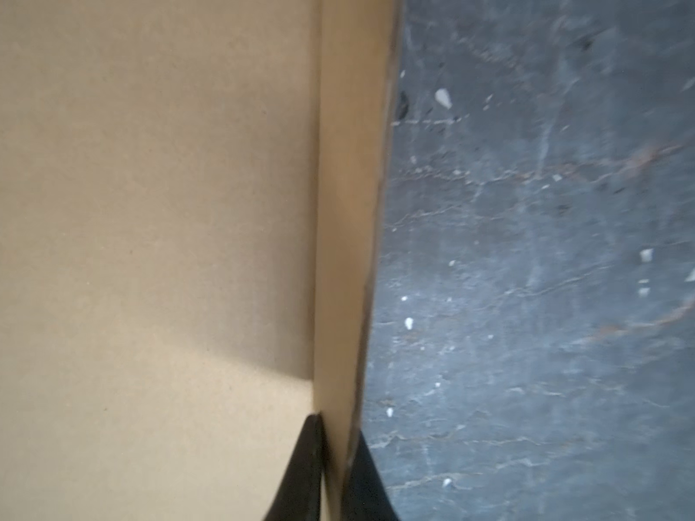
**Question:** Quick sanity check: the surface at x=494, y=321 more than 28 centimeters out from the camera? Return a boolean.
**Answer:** False

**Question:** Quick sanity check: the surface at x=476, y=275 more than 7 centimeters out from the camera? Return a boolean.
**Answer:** True

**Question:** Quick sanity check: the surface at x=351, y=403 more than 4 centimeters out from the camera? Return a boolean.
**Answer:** True

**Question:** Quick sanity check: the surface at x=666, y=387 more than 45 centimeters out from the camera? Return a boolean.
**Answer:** False

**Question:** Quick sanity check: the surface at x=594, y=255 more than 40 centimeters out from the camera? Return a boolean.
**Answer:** False

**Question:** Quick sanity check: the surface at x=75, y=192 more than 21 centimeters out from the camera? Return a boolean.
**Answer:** False

